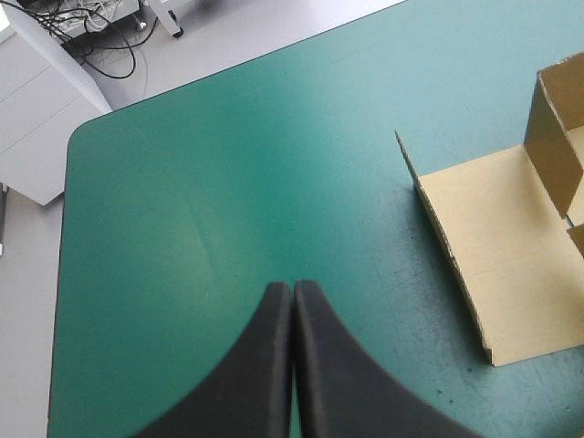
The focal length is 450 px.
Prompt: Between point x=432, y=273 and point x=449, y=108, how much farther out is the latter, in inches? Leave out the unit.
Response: 3.0

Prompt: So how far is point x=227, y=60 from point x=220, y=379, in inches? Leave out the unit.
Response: 73.2

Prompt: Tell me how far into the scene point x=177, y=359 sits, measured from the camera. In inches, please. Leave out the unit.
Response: 17.1

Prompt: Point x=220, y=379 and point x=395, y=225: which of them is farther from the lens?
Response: point x=395, y=225

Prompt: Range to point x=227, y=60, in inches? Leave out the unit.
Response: 71.9

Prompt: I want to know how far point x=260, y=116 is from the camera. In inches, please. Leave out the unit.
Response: 21.8

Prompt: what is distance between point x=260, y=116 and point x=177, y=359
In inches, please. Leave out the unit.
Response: 11.4

